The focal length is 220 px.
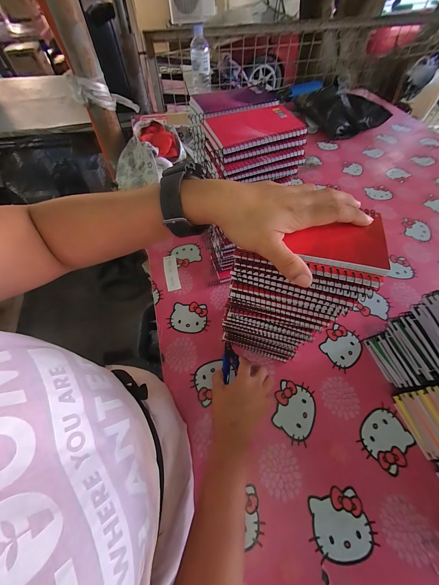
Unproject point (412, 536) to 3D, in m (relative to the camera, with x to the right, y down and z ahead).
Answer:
(0.264, 0.334, 0.296)

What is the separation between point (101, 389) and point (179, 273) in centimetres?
35.9

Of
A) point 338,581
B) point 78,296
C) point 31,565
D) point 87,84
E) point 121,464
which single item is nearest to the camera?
point 31,565

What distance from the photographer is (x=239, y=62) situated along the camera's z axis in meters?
1.063

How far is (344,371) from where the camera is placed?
0.409m

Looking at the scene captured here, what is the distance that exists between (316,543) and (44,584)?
348mm

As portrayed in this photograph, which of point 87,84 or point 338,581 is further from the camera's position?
point 87,84

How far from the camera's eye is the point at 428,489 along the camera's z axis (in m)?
0.321

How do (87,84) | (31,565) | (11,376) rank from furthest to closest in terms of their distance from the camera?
(87,84)
(11,376)
(31,565)

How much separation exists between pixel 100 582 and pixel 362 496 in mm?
367

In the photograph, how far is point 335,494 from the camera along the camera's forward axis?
0.320 m

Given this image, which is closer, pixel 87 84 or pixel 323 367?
pixel 323 367

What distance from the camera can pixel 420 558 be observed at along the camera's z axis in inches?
11.23

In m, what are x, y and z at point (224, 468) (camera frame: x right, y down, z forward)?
(0.006, 0.208, 0.255)

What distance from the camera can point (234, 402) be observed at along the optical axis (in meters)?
0.310

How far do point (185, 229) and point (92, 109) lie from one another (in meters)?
0.577

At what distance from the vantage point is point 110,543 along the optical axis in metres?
0.135

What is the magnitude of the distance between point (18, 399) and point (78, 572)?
4.15 inches

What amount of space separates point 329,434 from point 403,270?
426 millimetres

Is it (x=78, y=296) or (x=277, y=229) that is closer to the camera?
(x=277, y=229)

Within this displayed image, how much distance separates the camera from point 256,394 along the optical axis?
0.321m

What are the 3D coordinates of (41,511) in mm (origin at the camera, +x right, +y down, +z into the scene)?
(-103, 126, 125)

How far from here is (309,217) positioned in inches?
7.69
